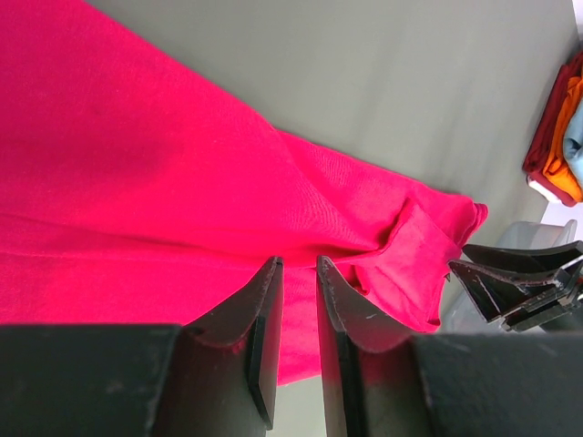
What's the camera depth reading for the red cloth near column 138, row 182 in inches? The red cloth near column 138, row 182 appears at a camera distance of 7.0 inches.
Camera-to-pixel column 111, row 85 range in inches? Looking through the camera, pixel column 111, row 85 is about 6.2 inches away.
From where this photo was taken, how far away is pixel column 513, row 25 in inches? Pixel column 513, row 25 appears at a camera distance of 16.2 inches.
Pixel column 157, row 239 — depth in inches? The estimated depth of pixel column 157, row 239 from the camera is 7.7 inches.
